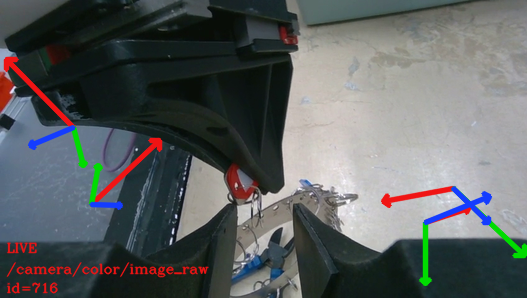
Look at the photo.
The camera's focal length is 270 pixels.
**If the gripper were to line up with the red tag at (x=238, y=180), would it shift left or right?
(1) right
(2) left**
2

